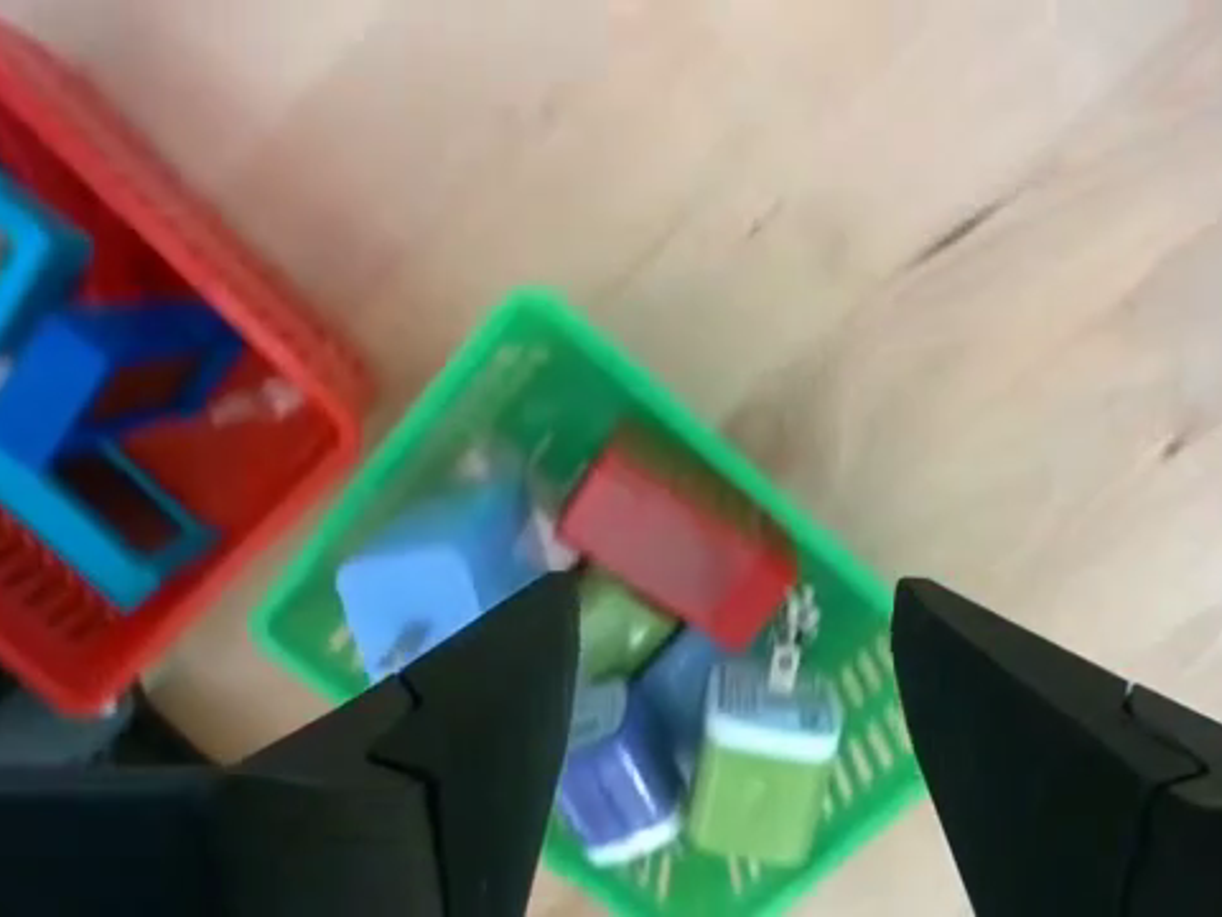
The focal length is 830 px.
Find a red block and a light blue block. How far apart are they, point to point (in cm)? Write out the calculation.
Red block: pixel (675, 543), depth ≈ 19.7 cm
Light blue block: pixel (426, 582), depth ≈ 16.2 cm
Offset in the image plane ≈ 5.0 cm
Depth offset = 19.7 − 16.2 = 3.5 cm
Straight-line distance = √(offset in the image plane² + depth offset²) = √(5.0² + 3.5²) = 6.1 cm
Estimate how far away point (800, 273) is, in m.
0.23
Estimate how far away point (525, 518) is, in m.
0.21
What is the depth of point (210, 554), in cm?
24.0
